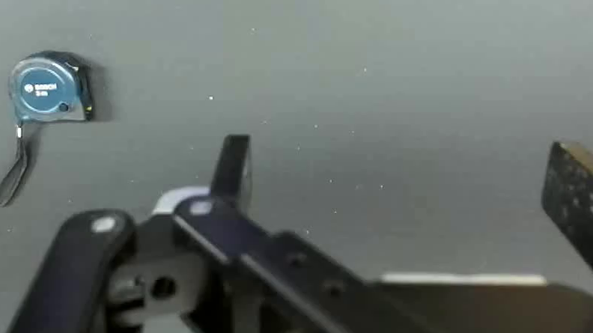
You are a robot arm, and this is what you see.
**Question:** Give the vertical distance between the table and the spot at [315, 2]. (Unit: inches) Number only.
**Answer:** 0.0

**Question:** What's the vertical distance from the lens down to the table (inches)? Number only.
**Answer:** 19.7

